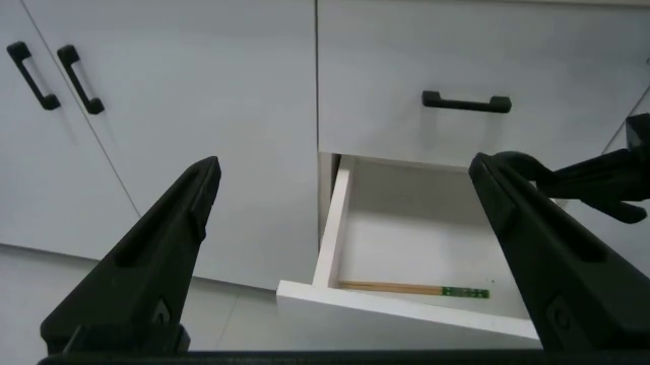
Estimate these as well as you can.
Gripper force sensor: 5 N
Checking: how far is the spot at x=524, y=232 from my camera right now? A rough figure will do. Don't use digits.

Ten centimetres

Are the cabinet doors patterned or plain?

The cabinet doors are plain, with no pattern on them.

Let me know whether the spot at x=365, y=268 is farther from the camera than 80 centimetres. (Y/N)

N

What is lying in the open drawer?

Thin wooden sticks, like chopsticks

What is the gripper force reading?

The gripper force reading is 5 N.

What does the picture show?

A gripper's dark jaws face white cabinets with black handles and an open drawer holding thin wooden sticks with green patterned ends.

